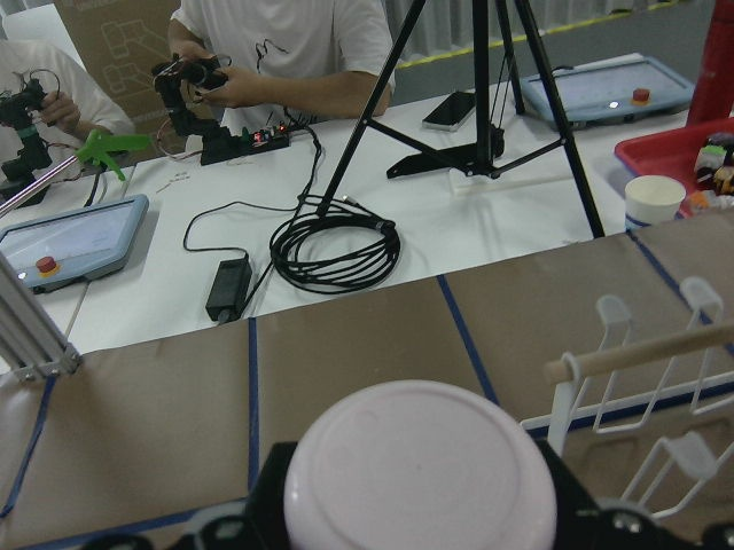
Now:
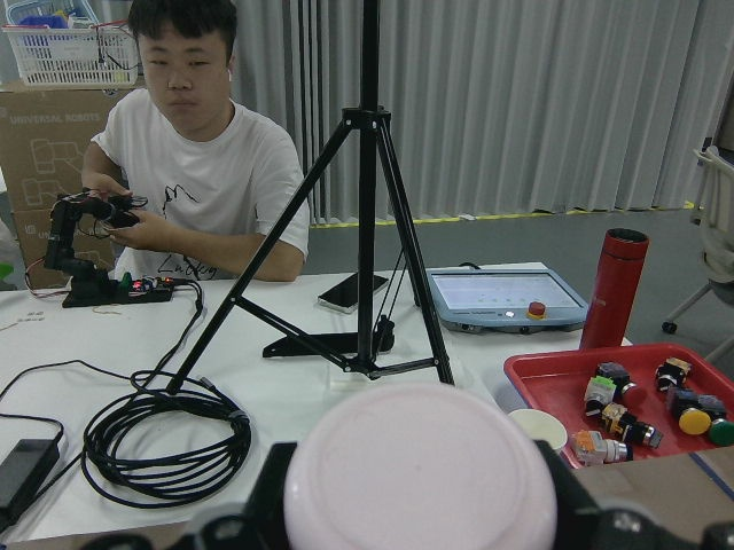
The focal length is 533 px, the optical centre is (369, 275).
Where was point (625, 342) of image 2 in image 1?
[732, 112]
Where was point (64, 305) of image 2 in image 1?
[202, 163]
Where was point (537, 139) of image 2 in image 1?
out of view
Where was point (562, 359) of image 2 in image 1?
[671, 137]
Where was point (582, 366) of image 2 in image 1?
[690, 140]
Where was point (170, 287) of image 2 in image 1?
[286, 133]
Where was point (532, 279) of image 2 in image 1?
[631, 69]
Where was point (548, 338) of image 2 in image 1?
[653, 123]
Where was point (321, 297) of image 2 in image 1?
[426, 120]
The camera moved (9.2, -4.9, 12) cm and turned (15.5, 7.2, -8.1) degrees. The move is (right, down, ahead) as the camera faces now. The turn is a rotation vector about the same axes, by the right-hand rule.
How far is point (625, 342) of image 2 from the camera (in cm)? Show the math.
Same point in image 1: (732, 112)
Lens distortion: small
Corrected for the turn = (732, 112) rotated by (-15.5, -7.2, 8.1) degrees = (640, 309)
Shift in y = 309 − 342 = -33 px
Pixels from centre = 309 − 275 = 34 px
Depth = (focal length × move down − pixels from centre × move ahead) / shift = (533 × (-4.9) − 34 × 12) / (-33) = (-2611.7 − 408) / (-33) = -3019.7 / (-33) = 91.5 cm
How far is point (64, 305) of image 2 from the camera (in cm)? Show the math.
Same point in image 1: (202, 163)
Lens distortion: small
Corrected for the turn = (202, 163) rotated by (-15.5, -7.2, 8.1) degrees = (138, 279)
Shift in x = 138 − 64 = 74 px
Pixels from centre = 138 − 369 = -231 px
Depth = (focal length × move right − pixels from centre × move ahead) / shift = (533 × 9.2 − (-231) × 12) / 74 = (4903.6 − (-2772)) / 74 = 7675.6 / 74 = 103.7 cm
